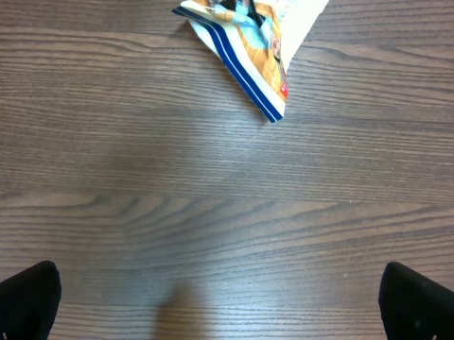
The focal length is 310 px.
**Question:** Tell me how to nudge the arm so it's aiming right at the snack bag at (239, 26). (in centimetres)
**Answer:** Right by 2.0 cm, then up by 6.8 cm.

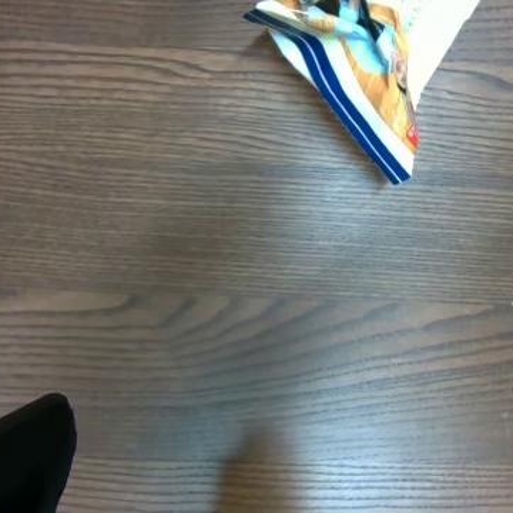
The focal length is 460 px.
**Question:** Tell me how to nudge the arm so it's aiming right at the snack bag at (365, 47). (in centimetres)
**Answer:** Right by 3.1 cm, then up by 6.4 cm.

